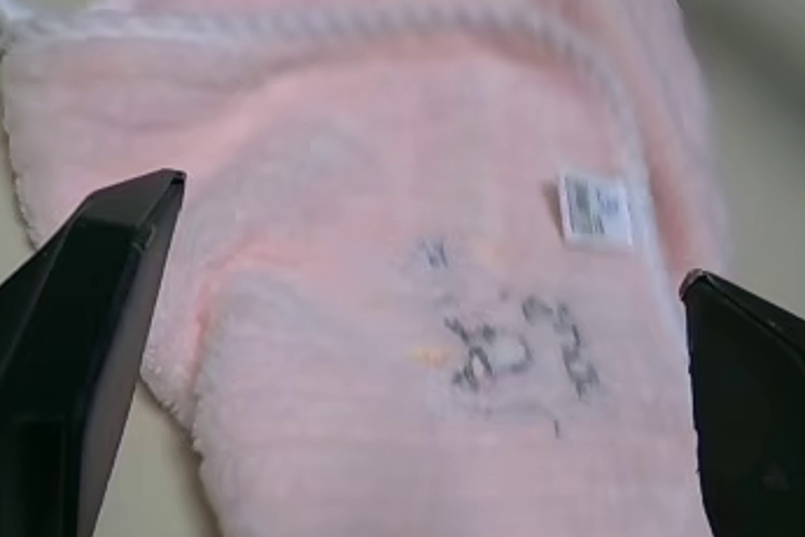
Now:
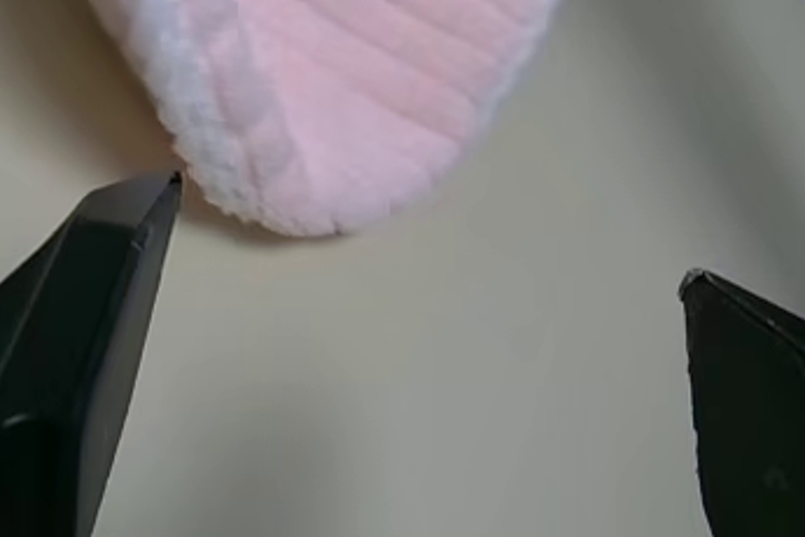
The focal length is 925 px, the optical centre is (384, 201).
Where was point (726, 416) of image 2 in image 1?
on the gripper
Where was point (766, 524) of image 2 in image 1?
on the gripper
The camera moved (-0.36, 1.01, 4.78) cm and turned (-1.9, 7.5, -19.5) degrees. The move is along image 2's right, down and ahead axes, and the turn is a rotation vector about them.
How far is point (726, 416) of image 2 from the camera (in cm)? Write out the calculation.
Match in image 1: it moves with the camera, so can't triangulate
Depth by eye ~ 11.1 cm
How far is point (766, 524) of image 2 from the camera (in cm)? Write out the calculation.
Match in image 1: it moves with the camera, so can't triangulate
Depth by eye ~ 9.9 cm
